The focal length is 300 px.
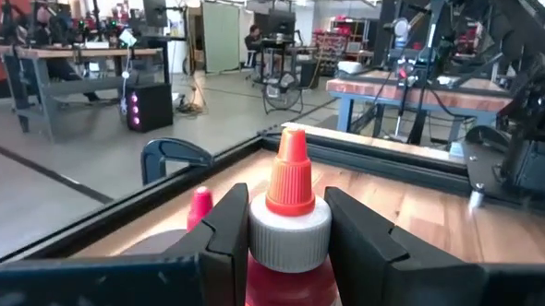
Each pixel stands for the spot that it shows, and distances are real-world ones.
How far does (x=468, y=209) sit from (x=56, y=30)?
357.1cm

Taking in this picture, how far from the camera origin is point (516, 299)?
36 millimetres

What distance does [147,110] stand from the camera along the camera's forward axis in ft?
10.334

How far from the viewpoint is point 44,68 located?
100.38 inches

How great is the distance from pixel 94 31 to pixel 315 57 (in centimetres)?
355.0

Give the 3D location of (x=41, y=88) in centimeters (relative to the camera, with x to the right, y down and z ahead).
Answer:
(-202.4, -57.0, 256.5)

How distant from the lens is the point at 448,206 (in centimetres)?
36.0

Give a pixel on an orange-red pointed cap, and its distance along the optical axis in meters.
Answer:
(291, 180), 0.089 meters

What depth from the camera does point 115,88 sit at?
124.20 inches

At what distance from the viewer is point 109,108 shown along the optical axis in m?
3.739

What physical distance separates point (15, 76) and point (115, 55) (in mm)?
902

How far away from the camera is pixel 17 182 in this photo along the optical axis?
6.619 feet

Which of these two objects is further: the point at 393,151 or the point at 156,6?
the point at 156,6

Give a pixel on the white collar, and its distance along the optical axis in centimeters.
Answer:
[290, 235], 8.6 centimeters

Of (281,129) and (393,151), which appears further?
(281,129)

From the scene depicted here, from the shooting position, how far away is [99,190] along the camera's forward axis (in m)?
2.005

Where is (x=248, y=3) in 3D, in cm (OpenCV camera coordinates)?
(-42.5, -271.0, 535.2)

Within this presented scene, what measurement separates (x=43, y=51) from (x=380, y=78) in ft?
8.692

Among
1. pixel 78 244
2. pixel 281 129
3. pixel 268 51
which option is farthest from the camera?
pixel 268 51
